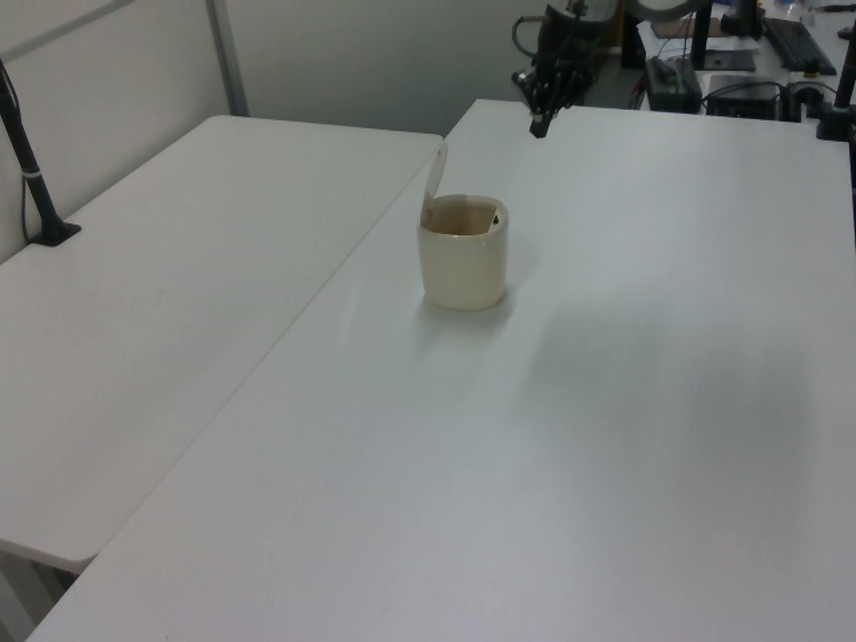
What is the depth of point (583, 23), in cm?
99.4
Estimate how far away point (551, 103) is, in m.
1.07
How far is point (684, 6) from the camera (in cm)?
83.5
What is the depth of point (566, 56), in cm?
100.1
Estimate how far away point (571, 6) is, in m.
0.95
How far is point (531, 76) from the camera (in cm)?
103.3
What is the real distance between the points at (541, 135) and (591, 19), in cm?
18.5
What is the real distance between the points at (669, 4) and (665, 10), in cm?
0.8
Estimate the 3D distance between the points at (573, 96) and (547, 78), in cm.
6.3
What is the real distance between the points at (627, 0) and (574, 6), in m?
0.11
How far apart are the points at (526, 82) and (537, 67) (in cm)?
2.5
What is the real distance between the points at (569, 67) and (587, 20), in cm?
7.6
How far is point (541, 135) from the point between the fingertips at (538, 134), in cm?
1.2
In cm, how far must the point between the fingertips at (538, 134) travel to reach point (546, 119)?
3.2
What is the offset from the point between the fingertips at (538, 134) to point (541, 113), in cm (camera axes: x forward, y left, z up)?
-3.7, 0.1, 2.0
